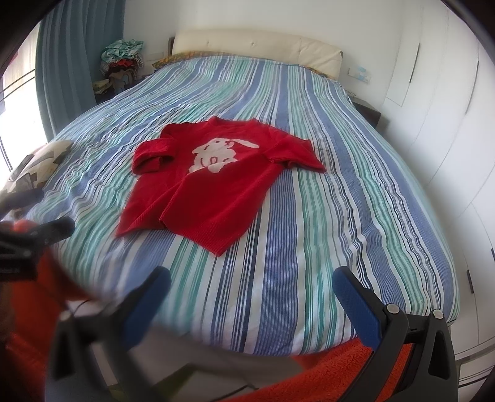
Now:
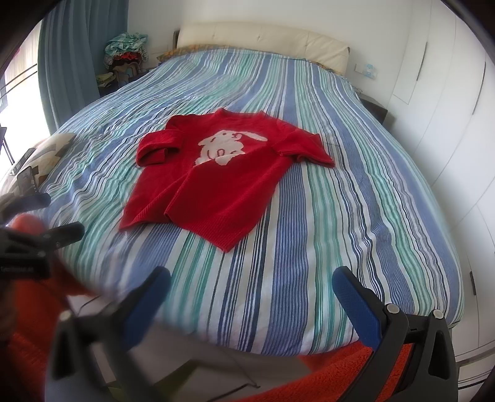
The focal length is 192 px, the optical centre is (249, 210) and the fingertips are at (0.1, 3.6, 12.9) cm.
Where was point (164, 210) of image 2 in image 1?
[159, 217]
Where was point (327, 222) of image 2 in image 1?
[317, 226]
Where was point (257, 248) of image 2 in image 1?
[248, 252]
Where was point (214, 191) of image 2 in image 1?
[207, 198]
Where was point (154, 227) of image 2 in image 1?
[150, 233]
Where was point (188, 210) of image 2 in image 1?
[182, 216]
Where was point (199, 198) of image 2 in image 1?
[192, 205]
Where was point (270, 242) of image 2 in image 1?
[261, 246]
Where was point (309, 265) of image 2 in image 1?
[299, 268]
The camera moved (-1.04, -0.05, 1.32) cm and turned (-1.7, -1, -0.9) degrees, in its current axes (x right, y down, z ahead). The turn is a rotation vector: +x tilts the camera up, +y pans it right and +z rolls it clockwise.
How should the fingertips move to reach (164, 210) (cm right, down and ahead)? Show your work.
Same point in image 1: (159, 217)
Lens distortion: small
Without the rotation = (159, 217) rotated by (1.7, 1, 0.9) degrees = (163, 210)
Disparity in x = 163 − 164 = -1 px, too small to triangulate
Depth ≈ 31.6 cm
Right of the camera ≈ -15.0 cm
Down from the camera ≈ -0.1 cm
Offset = (right, down, depth) − fingertips = (-15.0, -0.1, 31.6) − (0.1, 3.6, 12.9) = (-15.1, -3.7, 18.7) cm
Is that point where the fingertips would close? no
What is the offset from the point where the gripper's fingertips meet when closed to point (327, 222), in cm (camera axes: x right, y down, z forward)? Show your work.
Same point in image 1: (317, 226)
Lens distortion: small
Without the rotation = (317, 226) rotated by (1.7, 1, 0.9) degrees = (320, 221)
Disparity in x = 320 − 327 = -7 px, too small to triangulate
Depth ≈ 34.3 cm
Right of the camera ≈ 14.7 cm
Down from the camera ≈ 2.2 cm
Offset = (right, down, depth) − fingertips = (14.7, 2.2, 34.3) − (0.1, 3.6, 12.9) = (14.6, -1.4, 21.4) cm
Is that point where the fingertips would close? no
